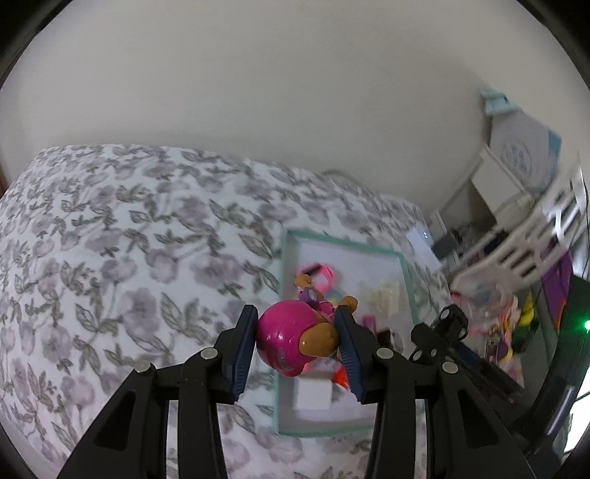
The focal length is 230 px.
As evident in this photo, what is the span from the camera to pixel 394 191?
0.590 m

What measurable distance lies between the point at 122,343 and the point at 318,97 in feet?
1.831

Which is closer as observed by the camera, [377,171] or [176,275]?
[176,275]

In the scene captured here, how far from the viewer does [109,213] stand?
30.6 centimetres

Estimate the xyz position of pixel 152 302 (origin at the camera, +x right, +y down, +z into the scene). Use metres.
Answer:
(-0.190, 0.066, 0.258)

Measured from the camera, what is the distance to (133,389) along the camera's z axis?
0.050 m

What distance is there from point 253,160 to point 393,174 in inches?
14.38

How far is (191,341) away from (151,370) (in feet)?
0.706

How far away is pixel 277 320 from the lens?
0.323 feet

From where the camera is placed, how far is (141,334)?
9.05 inches

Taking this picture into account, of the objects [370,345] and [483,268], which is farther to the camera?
[483,268]

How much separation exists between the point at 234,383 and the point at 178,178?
43.6 centimetres

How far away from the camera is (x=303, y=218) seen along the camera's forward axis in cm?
41.8

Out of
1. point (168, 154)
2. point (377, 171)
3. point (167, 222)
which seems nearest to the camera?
point (167, 222)

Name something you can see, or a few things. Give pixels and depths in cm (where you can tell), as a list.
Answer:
- teal-rimmed clear bin [404, 265]
- floral bedspread [129, 258]: 27.9 cm

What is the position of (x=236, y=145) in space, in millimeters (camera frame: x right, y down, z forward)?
(-138, -259, 490)

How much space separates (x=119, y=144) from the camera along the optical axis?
0.436 m

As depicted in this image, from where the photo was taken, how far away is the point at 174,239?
0.320 metres
